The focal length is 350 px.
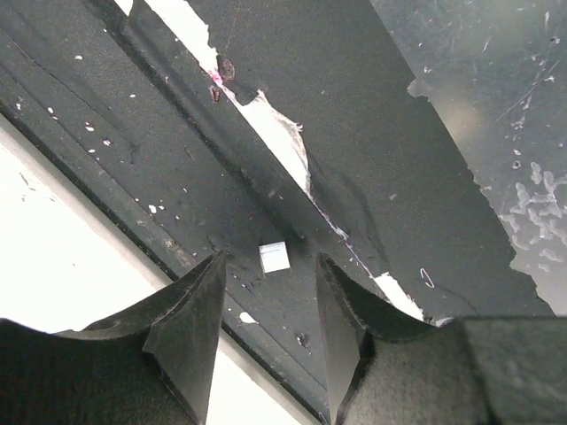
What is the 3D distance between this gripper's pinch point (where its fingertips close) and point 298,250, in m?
0.02

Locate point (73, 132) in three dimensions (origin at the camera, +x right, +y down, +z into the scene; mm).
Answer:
(-85, -34, 136)

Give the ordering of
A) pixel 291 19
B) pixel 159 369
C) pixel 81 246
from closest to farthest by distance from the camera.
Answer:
pixel 159 369 → pixel 291 19 → pixel 81 246

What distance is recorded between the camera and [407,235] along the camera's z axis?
159 millimetres

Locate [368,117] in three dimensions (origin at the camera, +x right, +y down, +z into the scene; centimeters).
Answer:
(3.3, -4.0, 14.0)

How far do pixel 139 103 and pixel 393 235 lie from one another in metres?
0.12

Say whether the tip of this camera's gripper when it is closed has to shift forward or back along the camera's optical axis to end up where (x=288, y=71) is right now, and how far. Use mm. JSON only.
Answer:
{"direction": "back", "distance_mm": 18}

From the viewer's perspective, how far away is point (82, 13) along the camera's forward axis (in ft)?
0.40

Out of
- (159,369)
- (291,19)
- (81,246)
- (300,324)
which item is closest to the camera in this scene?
(159,369)

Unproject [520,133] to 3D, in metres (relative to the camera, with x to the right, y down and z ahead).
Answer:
(0.101, -0.036, 0.148)

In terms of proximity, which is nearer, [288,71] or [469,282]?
[288,71]

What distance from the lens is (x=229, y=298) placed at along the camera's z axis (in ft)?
0.55

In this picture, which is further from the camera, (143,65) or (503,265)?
(503,265)

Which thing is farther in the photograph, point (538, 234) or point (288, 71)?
point (538, 234)

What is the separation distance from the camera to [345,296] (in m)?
0.10

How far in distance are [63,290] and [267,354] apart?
0.10m

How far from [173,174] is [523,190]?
0.511 ft

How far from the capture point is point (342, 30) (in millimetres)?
128

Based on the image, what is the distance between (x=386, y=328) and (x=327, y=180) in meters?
0.09

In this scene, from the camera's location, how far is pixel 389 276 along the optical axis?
0.539 feet

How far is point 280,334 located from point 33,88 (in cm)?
15.0

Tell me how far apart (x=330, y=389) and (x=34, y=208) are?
0.14 m

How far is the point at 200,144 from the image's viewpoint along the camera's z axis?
141 mm

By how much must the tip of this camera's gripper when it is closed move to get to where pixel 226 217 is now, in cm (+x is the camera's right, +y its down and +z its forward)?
(-2.0, -1.9, 0.3)

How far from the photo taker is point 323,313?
12.4cm

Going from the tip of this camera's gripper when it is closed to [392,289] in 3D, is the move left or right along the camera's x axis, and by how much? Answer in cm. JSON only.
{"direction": "right", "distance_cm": 5.8}

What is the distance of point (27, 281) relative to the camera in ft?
0.51
